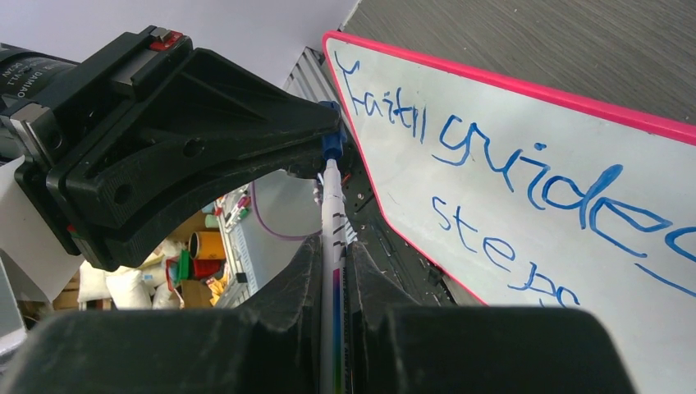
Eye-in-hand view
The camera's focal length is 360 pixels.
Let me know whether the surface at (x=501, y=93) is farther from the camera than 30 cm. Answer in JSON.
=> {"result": false}
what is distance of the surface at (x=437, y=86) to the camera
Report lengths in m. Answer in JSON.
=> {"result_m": 0.244}
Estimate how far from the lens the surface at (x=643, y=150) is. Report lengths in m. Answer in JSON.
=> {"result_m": 0.154}
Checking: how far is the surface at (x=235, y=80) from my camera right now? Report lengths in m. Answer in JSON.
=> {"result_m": 0.184}
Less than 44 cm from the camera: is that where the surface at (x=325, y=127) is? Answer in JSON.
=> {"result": true}
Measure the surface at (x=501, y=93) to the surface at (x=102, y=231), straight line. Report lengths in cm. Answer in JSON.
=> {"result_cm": 20.8}
